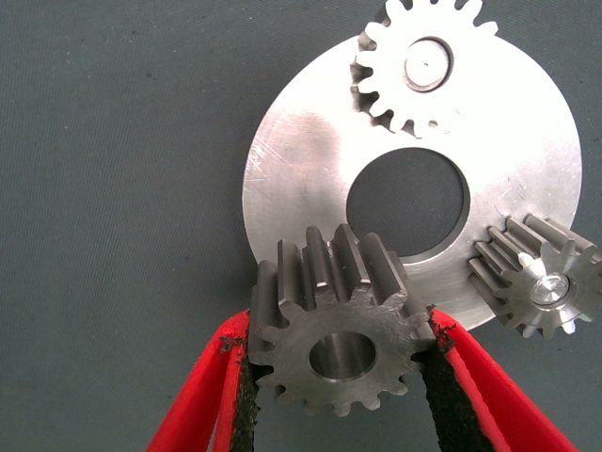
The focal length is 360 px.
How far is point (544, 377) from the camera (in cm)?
18.6
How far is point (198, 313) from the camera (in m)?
0.18
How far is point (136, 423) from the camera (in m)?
0.21
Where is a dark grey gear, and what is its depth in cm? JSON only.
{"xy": [340, 325], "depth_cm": 7.7}
